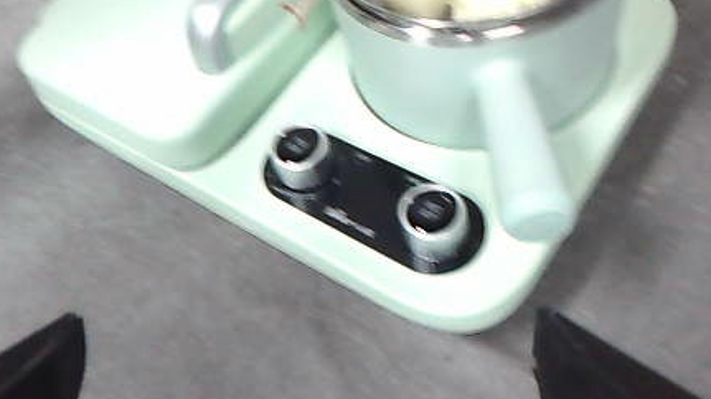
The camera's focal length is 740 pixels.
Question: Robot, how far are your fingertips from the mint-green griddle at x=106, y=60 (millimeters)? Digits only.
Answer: 367

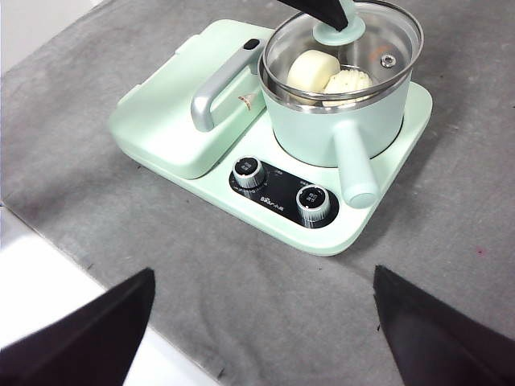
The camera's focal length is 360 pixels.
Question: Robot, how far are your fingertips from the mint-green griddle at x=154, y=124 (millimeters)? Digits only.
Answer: 366

